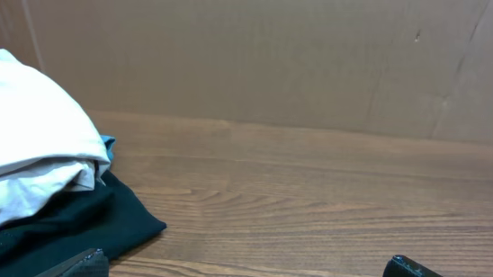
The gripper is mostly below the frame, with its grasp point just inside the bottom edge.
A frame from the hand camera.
**How far left/right must the TCP travel to sit in line with the white garment at [32, 148]?**
17.8cm to the left.

**gap between jaw tips and the black garment at [100, 218]?**
24.6cm.

**what depth is the white garment at [32, 148] at**
23.9cm.

